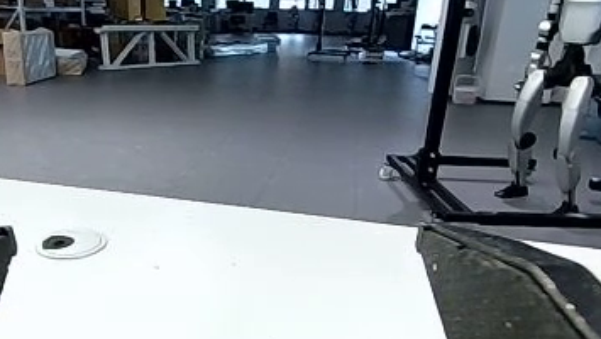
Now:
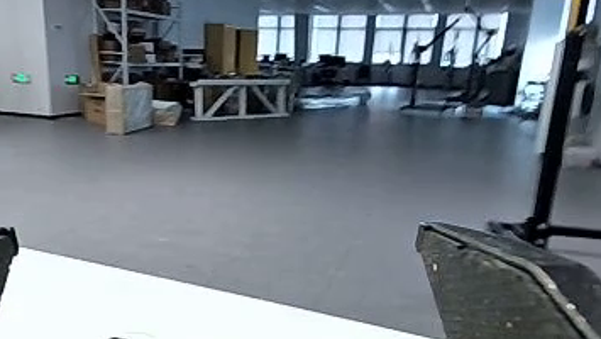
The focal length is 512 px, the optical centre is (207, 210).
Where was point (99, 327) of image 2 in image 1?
[38, 231]
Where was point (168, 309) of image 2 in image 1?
[105, 212]
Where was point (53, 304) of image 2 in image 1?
out of view
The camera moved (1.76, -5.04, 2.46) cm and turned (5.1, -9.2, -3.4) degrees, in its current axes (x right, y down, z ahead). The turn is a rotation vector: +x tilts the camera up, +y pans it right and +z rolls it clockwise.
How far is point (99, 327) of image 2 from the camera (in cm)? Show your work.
Match in image 1: (38, 231)
Lens distortion: small
With the camera's turn undone = (38, 231) rotated by (-5.1, 9.2, 3.4) degrees = (122, 268)
Parallax in y = 268 − 327 = -59 px
Pixels from centre = 268 − 210 = 58 px
Depth = (focal length × move down − pixels from centre × move ahead) / parallax = (512 × (-5.04) − 58 × 2.46) / (-59) = (-2580.48 − 142.68) / (-59) = -2723.16 / (-59) = 46.2 cm
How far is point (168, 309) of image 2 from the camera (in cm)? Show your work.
Match in image 1: (105, 212)
Lens distortion: small
With the camera's turn undone = (105, 212) rotated by (-5.1, 9.2, 3.4) degrees = (187, 254)
Parallax in y = 254 − 309 = -55 px
Pixels from centre = 254 − 210 = 44 px
Depth = (focal length × move down − pixels from centre × move ahead) / parallax = (512 × (-5.04) − 44 × 2.46) / (-55) = (-2580.48 − 108.24) / (-55) = -2688.72 / (-55) = 48.9 cm
